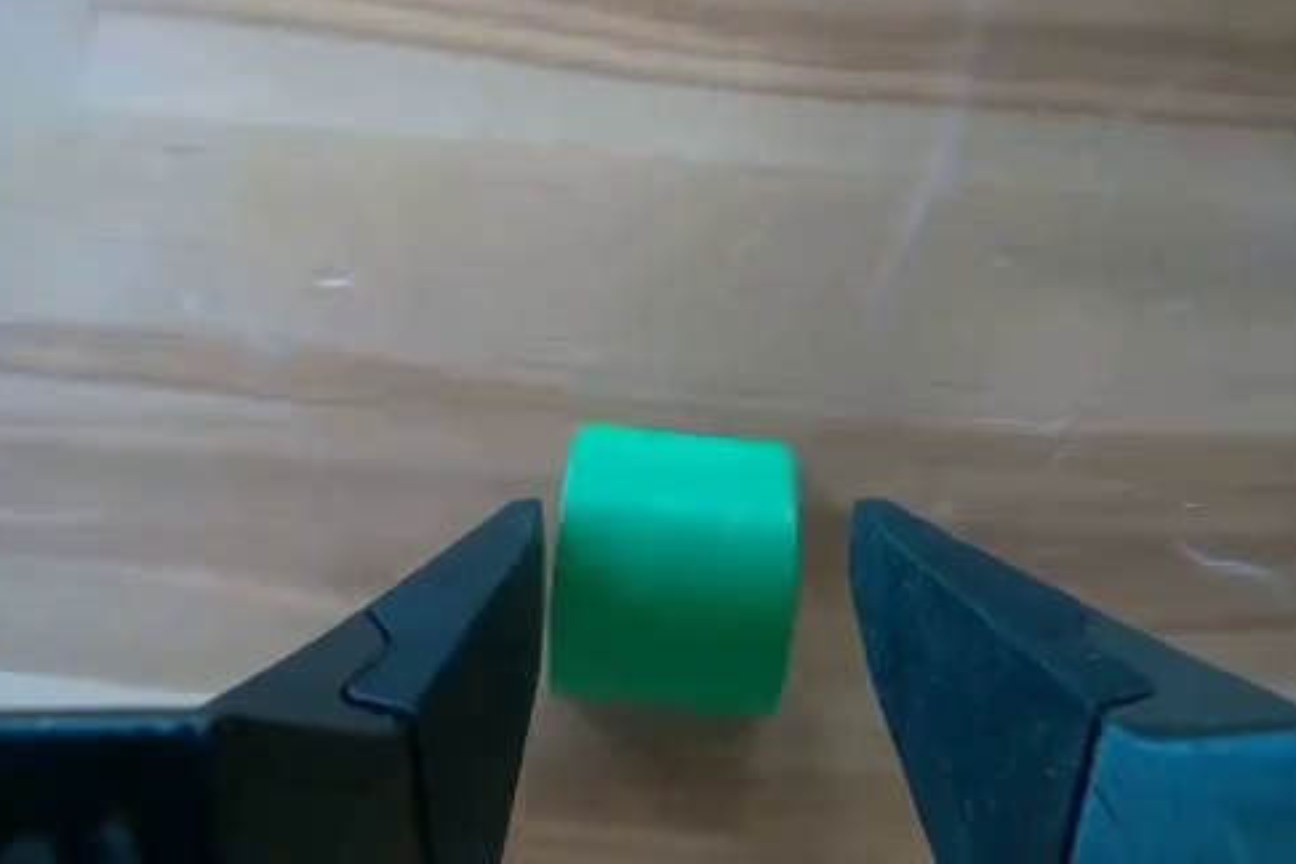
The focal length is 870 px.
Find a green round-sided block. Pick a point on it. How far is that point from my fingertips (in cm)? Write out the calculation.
Where the fingertips would meet: at (713, 533), depth ≈ 10.9 cm
Green round-sided block: at (678, 526), depth ≈ 11.1 cm
Forward = object depth - fingertip depth = 11.1 - 10.9 = 0.2 cm
Right of the fingertips ≈ -0.4 cm
Down from the fingertips ≈ 0.0 cm
Distance = √(forward² + right² + down²) = √(0.2² + (-0.4)² + 0.0²) = 0.4 cm
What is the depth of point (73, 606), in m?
0.134
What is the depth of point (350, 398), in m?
0.136
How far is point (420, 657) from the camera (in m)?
0.066
